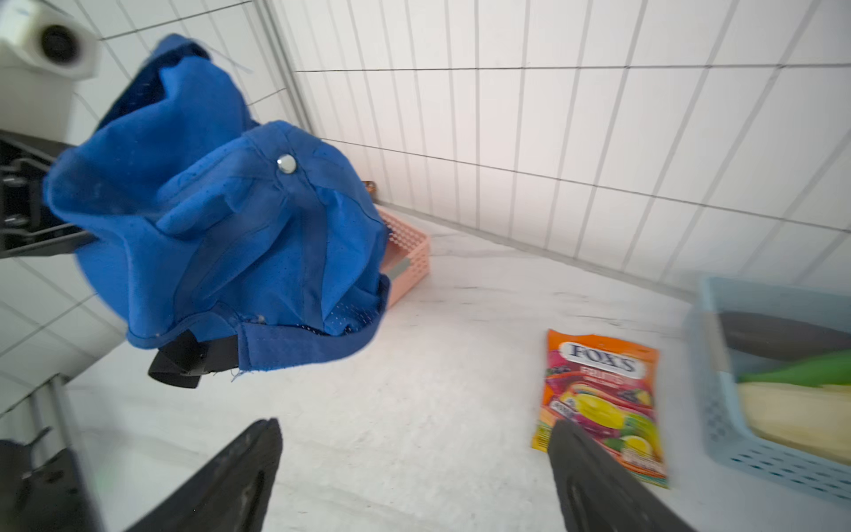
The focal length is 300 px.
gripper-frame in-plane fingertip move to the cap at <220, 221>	10.7 cm to the left and 3.5 cm up
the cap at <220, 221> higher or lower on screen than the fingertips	higher
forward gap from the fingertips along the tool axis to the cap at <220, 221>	9.3 cm
